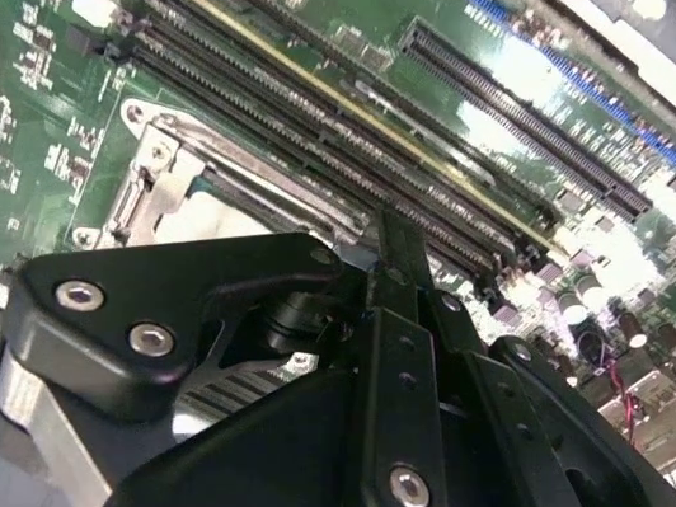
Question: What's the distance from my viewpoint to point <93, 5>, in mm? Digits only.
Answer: 134

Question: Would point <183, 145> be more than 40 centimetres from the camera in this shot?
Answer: No.

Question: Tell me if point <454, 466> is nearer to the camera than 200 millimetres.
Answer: Yes.

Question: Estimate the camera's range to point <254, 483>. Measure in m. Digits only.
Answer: 0.063

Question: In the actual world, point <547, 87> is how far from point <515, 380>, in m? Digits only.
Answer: 0.092

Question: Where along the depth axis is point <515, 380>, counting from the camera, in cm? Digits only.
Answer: 9.7

